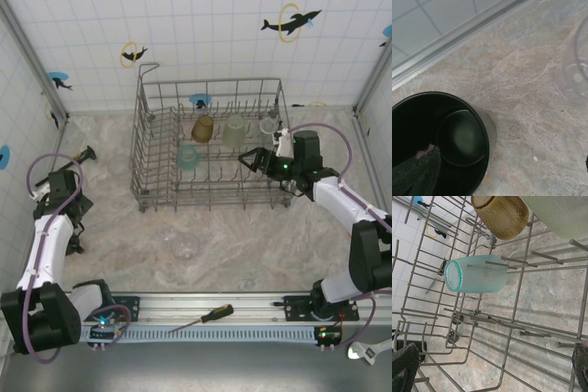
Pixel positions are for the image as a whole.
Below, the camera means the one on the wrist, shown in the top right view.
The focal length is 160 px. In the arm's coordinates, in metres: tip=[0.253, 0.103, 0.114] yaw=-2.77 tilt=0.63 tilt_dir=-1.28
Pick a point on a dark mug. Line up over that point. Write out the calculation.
Dark mug: pixel (434, 134)
Where the gripper would land: (508, 137)
Error right in the picture ≈ -0.090 m
Error up in the picture ≈ 0.005 m
Picture right, in the arm's axes = (cos(yaw), sin(yaw)) = (cos(-2.77), sin(-2.77)) = (-0.932, -0.363)
Picture up, in the arm's axes = (-sin(yaw), cos(yaw)) = (0.363, -0.932)
Move = error right × picture right + error up × picture up = -0.090 × (-0.932, -0.363) + 0.005 × (0.363, -0.932) = (0.086, 0.028) m
Target = tip + move = (0.253, 0.103) + (0.086, 0.028) = (0.339, 0.131) m
Distance to move = √(0.086² + 0.028²) = 0.090 m
Lined up before the move (within 0.02 m)? 0.090 ≥ 0.02, so no
